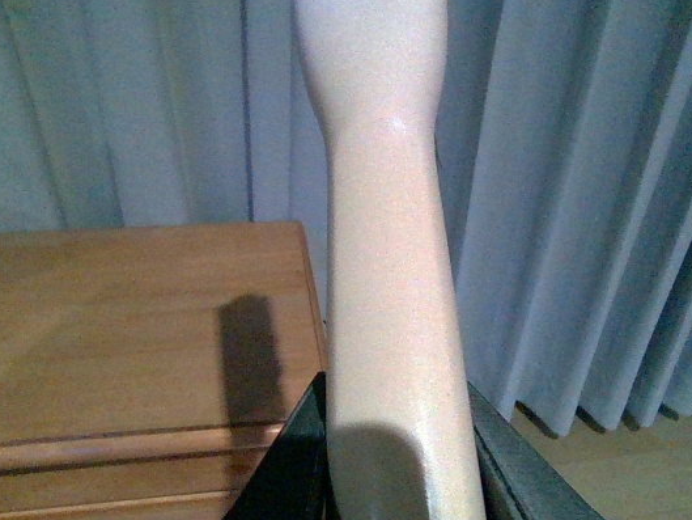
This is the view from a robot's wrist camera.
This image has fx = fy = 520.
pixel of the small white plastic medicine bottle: not in view
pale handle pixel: (x=390, y=218)
